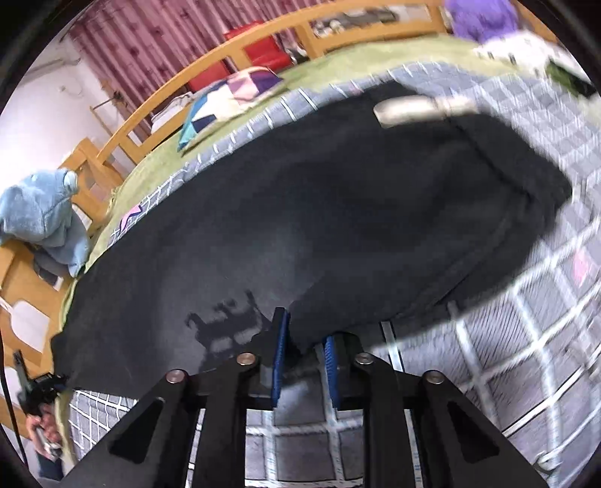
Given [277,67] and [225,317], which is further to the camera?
[277,67]

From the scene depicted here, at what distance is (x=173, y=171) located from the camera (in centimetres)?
51.2

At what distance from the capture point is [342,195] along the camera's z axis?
154 mm

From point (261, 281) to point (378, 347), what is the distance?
0.084 meters

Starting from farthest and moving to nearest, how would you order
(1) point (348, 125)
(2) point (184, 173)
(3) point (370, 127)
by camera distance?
(2) point (184, 173)
(1) point (348, 125)
(3) point (370, 127)

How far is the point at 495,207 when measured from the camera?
10.5cm

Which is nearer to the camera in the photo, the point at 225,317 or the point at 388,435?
the point at 388,435

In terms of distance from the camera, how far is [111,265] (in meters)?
0.335

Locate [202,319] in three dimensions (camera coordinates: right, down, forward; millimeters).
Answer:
(-75, 47, 154)

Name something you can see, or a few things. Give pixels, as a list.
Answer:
- blue plush toy [42,222]
- wooden bed rail [266,27]
- grey checked quilt [526,337]

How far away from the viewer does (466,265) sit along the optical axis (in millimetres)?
108

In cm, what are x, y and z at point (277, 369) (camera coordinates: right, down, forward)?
(-1.0, 4.1, 7.7)

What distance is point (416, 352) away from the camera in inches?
4.24

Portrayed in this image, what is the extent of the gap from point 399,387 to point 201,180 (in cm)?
35.3

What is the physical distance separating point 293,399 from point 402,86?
34.4cm

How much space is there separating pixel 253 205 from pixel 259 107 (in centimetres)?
47.9

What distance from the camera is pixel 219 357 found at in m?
0.134

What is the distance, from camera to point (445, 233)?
0.117m
